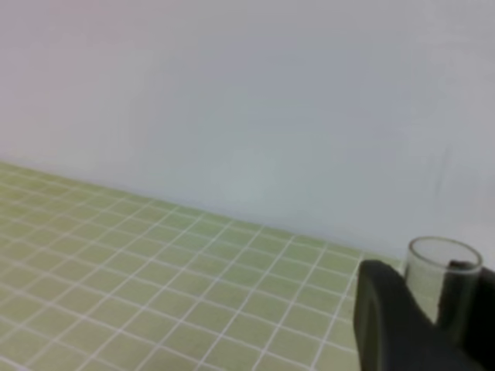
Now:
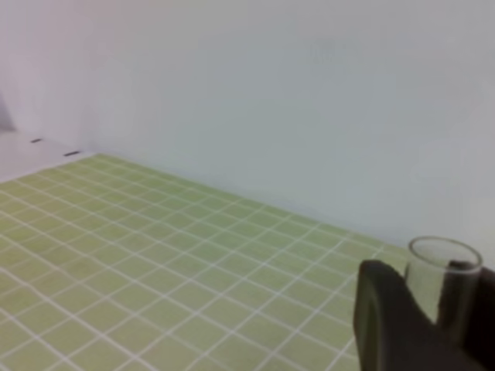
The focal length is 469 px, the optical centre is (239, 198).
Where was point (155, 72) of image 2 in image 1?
[25, 71]
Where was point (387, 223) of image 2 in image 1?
[263, 208]
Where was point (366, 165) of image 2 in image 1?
[240, 157]
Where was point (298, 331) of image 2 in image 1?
[183, 320]
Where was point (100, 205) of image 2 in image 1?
out of view
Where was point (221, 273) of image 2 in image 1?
[109, 273]
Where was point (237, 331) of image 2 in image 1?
[126, 328]
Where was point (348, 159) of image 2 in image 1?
[223, 152]
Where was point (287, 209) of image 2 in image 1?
[173, 202]
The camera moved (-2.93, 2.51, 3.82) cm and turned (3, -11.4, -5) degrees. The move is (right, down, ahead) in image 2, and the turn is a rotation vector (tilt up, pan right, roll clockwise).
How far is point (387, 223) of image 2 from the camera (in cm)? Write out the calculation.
In image 1: (263, 208)
Lens distortion: small
Corrected for the turn = (263, 208) rotated by (-3, 11.4, 5) degrees = (357, 240)
Parallax in x = 357 - 387 = -30 px
Pixels from centre = 357 - 239 = 118 px
Depth = (focal length * move right - pixels from centre * move ahead) / parallax = (469 * (-2.93) - 118 * 3.82) / (-30) = (-1374.17 - 450.76) / (-30) = -1824.93 / (-30) = 60.8 cm
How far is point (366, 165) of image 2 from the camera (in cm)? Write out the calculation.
In image 1: (240, 157)
Lens distortion: small
Corrected for the turn = (240, 157) rotated by (-3, 11.4, 5) degrees = (337, 185)
Parallax in x = 337 - 366 = -29 px
Pixels from centre = 337 - 239 = 98 px
Depth = (focal length * move right - pixels from centre * move ahead) / parallax = (469 * (-2.93) - 98 * 3.82) / (-29) = (-1374.17 - 374.36) / (-29) = -1748.53 / (-29) = 60.3 cm
